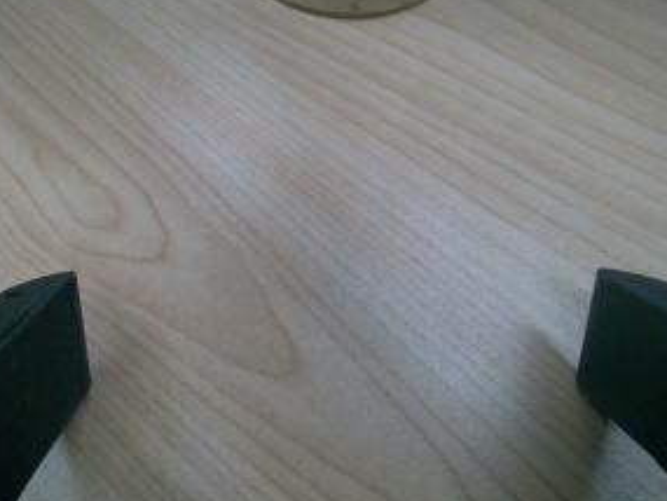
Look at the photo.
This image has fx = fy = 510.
Prompt: Judge whether the spot at pixel 324,106 lies more than 8 cm away from the camera.
Response: Yes.

Prompt: What's the range from the camera to the spot at pixel 516,424? (in cm) Answer in a sentence.
Response: I'd estimate 9.6 cm.

Prompt: From the camera, how far is the spot at pixel 31,57? (in cm) Answer in a sentence.
Response: It's roughly 12.7 cm from the lens.

Prompt: The spot at pixel 558,490 or the spot at pixel 604,181: which one is nearer the camera? Answer in a sentence.
Response: I'd say the spot at pixel 558,490.

Prompt: How far is the spot at pixel 604,181 located from the spot at pixel 516,424? (in cm) Tell me briefly.
Response: Around 6.1 cm.

Prompt: Is the spot at pixel 551,256 in excess of 7.3 cm from the lens?
Response: Yes.

